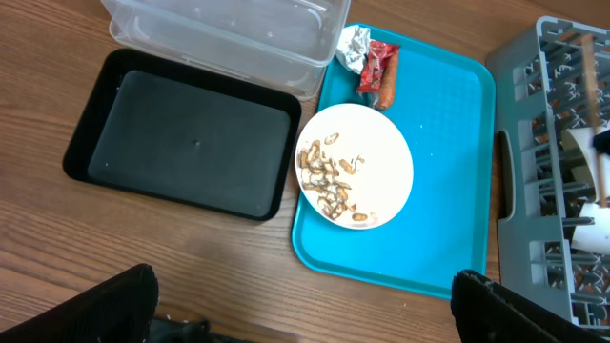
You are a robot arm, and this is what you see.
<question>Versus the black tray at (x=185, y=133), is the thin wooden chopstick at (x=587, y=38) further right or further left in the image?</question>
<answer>Right</answer>
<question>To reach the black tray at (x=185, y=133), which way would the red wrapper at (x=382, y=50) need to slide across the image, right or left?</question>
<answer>Left</answer>
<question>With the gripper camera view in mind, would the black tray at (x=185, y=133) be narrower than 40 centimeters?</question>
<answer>Yep</answer>
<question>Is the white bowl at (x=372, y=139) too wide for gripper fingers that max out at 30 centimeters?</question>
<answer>Nope</answer>
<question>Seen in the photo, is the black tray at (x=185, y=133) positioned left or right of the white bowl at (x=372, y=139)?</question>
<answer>Left</answer>
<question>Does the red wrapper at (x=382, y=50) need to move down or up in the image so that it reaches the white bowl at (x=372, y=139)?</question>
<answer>Down</answer>
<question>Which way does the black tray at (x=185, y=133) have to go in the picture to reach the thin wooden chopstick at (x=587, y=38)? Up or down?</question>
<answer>Up</answer>
